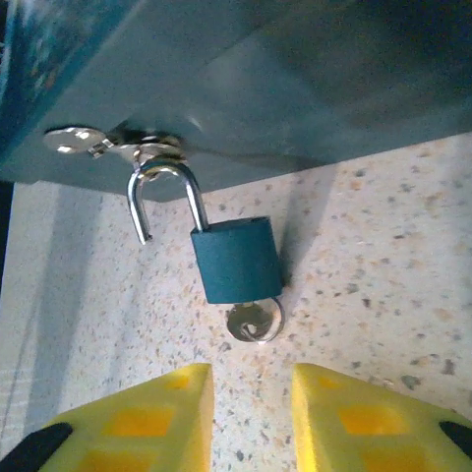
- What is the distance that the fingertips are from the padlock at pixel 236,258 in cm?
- 3.7 cm
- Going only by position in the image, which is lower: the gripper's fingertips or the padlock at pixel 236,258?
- the gripper's fingertips
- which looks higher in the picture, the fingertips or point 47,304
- point 47,304
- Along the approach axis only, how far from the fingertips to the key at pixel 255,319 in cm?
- 3.7 cm
